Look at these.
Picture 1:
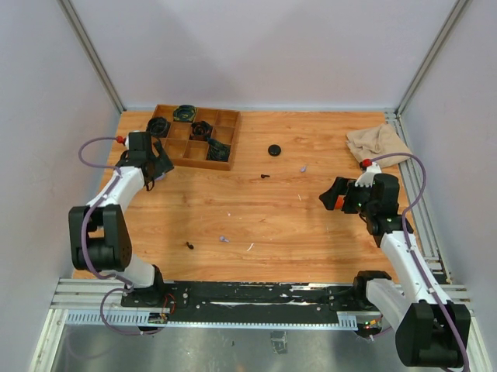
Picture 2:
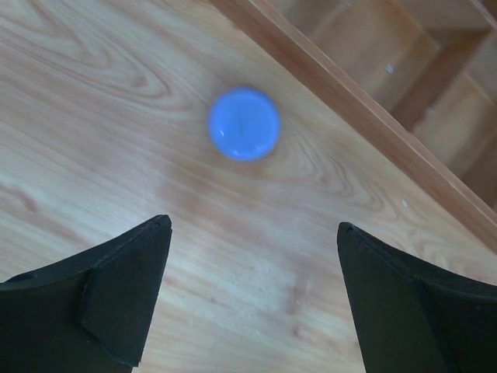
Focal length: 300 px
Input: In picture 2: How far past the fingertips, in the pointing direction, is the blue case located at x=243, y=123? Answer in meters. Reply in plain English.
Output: Depth-wise, along the approach, the blue case located at x=243, y=123 lies in front of the fingers by 0.079 meters.
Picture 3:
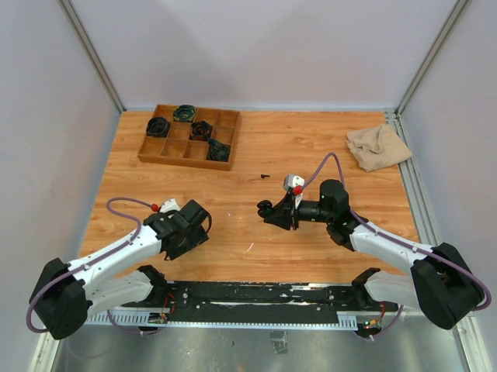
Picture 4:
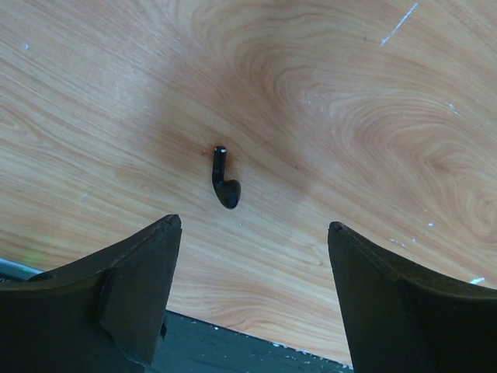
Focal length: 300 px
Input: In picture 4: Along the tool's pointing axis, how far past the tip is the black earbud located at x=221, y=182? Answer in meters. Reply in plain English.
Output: Depth-wise, along the approach, the black earbud located at x=221, y=182 lies in front of the fingers by 0.026 meters.
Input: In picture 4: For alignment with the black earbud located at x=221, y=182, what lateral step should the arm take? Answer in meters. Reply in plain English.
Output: Relative to the jaws, the side-to-side position of the black earbud located at x=221, y=182 is 0.017 meters left.
